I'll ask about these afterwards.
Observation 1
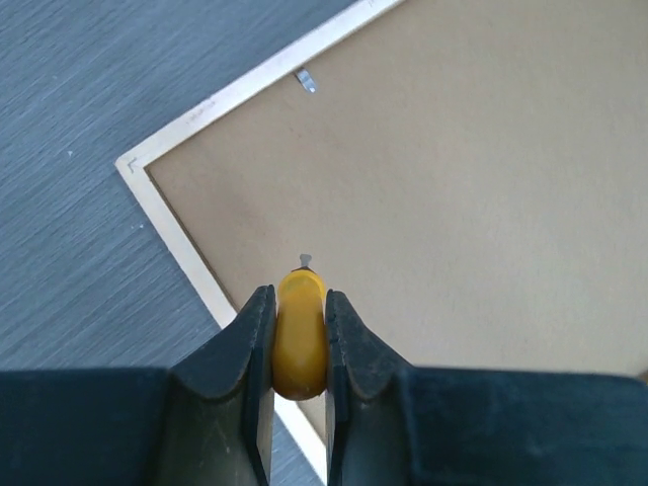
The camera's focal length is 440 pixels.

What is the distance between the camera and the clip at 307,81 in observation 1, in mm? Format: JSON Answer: {"result_mm": 297}
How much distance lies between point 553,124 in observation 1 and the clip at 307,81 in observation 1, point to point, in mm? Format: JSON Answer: {"result_mm": 171}
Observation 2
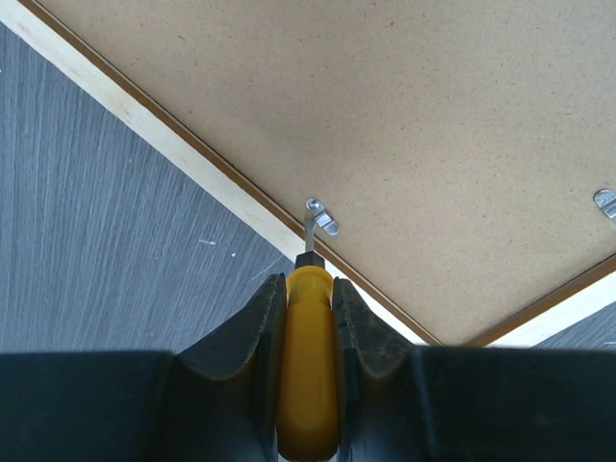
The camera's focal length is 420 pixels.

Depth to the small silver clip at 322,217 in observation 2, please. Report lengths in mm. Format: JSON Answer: {"result_mm": 218}
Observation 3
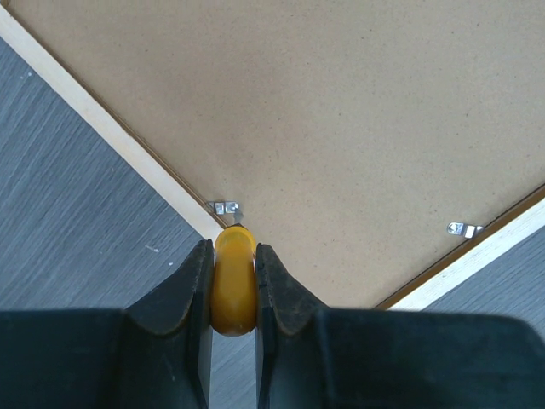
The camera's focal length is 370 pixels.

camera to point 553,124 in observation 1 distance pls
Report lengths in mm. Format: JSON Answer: {"result_mm": 305}
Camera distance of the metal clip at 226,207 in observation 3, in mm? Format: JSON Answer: {"result_mm": 242}
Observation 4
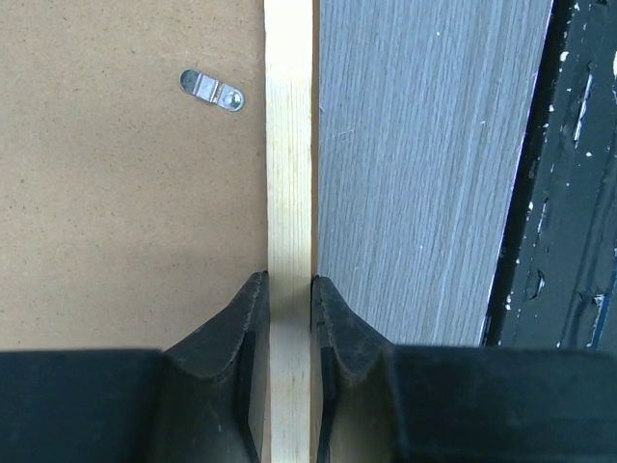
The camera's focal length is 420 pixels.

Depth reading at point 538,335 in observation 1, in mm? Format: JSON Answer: {"result_mm": 305}
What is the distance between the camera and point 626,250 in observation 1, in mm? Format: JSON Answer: {"result_mm": 308}
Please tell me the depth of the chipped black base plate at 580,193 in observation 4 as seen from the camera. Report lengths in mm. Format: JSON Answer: {"result_mm": 242}
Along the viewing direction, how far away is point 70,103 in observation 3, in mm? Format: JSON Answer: {"result_mm": 219}
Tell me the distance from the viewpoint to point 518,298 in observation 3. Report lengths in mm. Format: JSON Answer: {"result_mm": 266}
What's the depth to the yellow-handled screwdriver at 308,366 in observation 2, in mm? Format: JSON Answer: {"result_mm": 97}
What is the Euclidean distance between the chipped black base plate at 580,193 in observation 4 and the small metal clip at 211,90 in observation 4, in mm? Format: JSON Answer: {"result_mm": 212}
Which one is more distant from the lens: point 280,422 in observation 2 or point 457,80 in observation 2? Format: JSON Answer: {"result": "point 457,80 in observation 2"}
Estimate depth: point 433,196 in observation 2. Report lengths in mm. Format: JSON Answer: {"result_mm": 199}
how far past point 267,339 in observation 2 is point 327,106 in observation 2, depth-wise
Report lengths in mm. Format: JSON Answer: {"result_mm": 102}
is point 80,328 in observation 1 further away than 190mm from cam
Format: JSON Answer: {"result": true}
